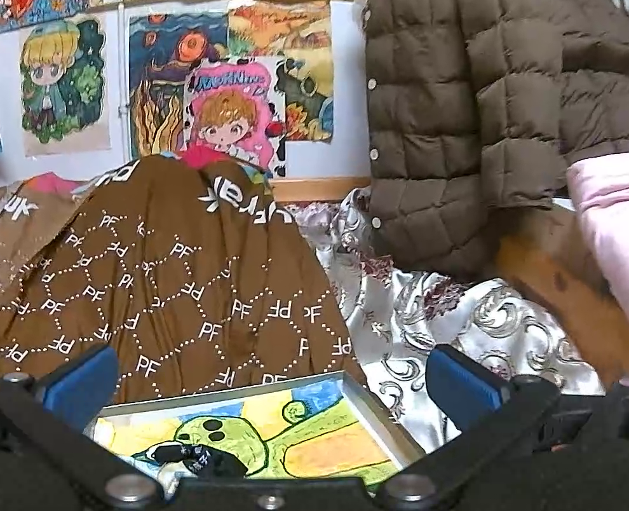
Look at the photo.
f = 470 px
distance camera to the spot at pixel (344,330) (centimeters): 69.1
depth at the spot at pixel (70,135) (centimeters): 114.1
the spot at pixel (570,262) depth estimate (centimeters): 60.7
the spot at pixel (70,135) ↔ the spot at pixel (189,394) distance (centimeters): 89.3
